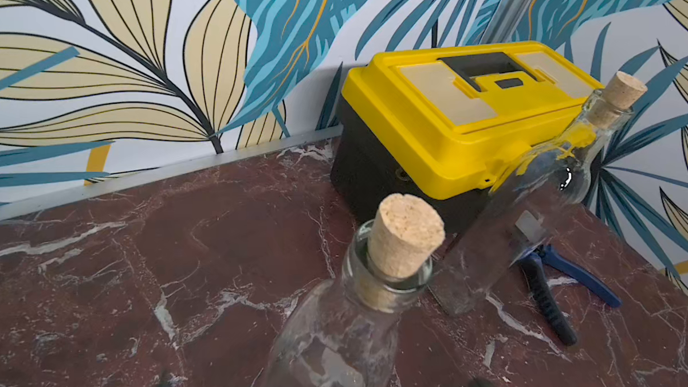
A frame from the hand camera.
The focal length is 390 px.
How wide should I open the fingers to get around the cork stopper at (407, 231) in meters?

0.027

Let me know the depth of the bottle at (330, 360). Measure in meters.

0.166

What's nearer the camera in this picture, the cork stopper at (407, 231) or the yellow toolbox at (445, 114)?

cork stopper

